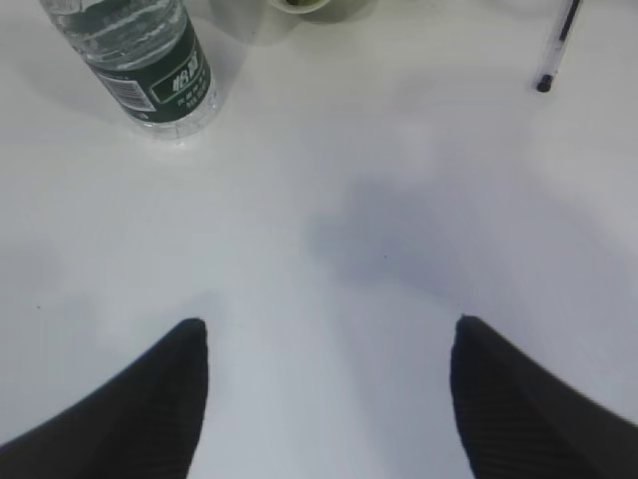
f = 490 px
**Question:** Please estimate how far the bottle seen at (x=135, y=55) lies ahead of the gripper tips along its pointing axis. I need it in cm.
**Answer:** 14.5 cm in the pointing direction.

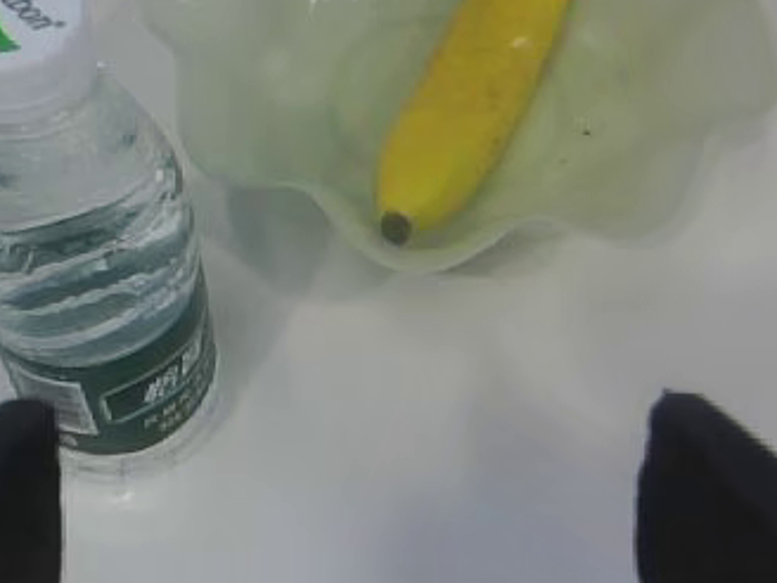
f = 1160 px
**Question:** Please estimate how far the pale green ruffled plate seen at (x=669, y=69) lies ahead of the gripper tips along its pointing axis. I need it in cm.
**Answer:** 31.2 cm in the pointing direction.

